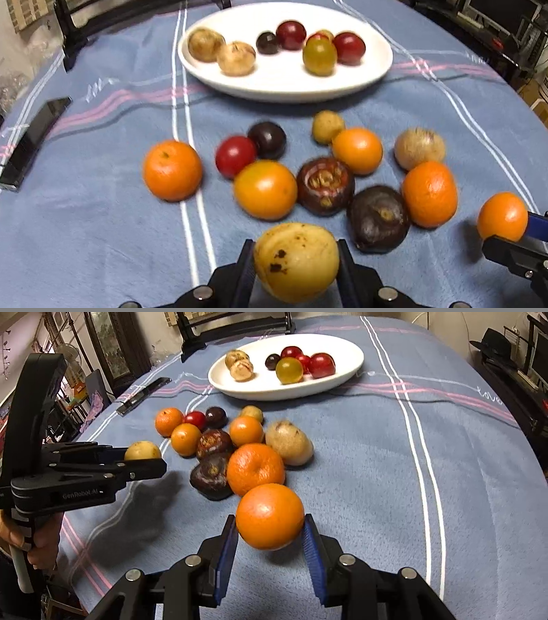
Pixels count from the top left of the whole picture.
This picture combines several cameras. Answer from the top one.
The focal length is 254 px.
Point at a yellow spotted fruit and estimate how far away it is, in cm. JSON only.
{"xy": [296, 261], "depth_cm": 9.3}
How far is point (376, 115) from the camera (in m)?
0.232
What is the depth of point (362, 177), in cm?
19.2
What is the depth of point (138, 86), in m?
0.248
